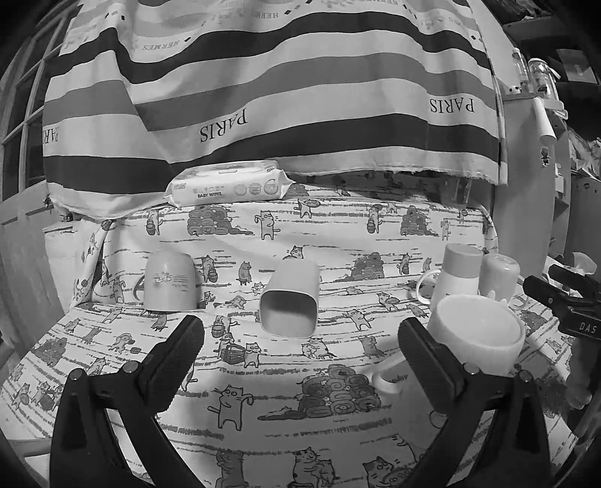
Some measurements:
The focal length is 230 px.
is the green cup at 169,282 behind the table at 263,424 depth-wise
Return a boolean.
true
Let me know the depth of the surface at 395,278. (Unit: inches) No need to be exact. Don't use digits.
eighteen inches
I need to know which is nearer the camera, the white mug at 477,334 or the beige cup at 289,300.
the white mug
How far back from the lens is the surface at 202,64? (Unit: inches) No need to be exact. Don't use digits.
eleven inches
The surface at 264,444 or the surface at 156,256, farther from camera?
the surface at 156,256
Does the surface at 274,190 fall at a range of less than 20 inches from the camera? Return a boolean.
true
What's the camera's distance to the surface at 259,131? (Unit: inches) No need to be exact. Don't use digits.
sixteen inches
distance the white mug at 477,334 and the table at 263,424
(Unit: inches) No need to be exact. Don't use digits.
seven inches
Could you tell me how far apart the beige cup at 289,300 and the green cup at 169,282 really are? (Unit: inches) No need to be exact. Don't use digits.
seven inches
